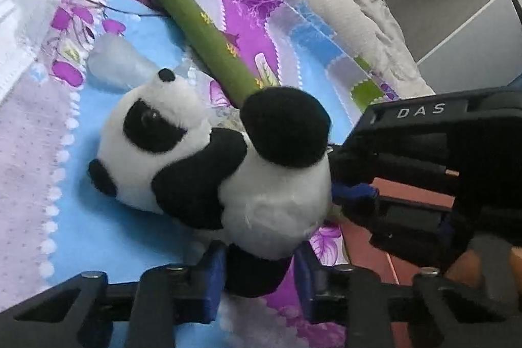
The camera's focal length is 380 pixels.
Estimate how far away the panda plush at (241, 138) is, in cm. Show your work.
True span: about 6.7 cm
Edges: (178, 219), (282, 87)
Apparent span = sqrt((282 - 178)^2 + (219 - 87)^2) = 168 px
Distance from the camera = focal length * true span / apparent span = 380 * 6.7 / 168 = 15.2 cm
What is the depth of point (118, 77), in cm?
21.1
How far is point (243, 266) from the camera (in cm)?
15.9
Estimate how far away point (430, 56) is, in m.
1.82
